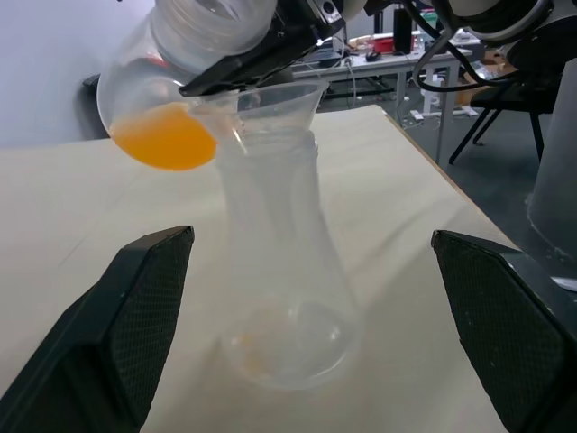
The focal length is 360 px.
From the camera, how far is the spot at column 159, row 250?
7.6 cm from the camera.
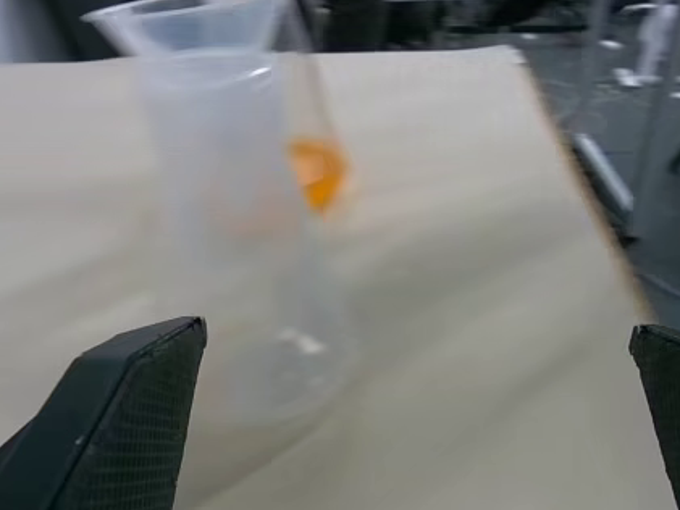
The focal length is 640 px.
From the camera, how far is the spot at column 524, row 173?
41.2 cm from the camera.
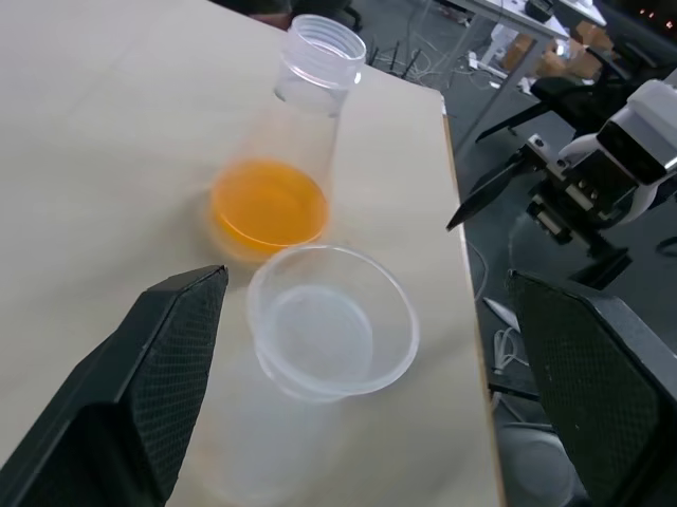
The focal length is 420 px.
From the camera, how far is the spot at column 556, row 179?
26.4 cm from the camera.
